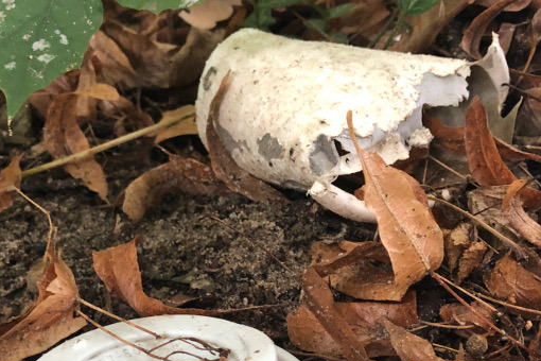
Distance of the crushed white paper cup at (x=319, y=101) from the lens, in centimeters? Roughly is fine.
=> It's 32 centimeters away.
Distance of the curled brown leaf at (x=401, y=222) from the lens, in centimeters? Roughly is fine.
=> It's 29 centimeters away.
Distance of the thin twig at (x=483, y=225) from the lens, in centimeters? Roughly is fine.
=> It's 30 centimeters away.
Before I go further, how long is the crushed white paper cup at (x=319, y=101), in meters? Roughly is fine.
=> I make the crushed white paper cup at (x=319, y=101) about 0.11 meters.
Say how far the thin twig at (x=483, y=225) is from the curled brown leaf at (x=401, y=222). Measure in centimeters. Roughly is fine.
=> My estimate is 3 centimeters.
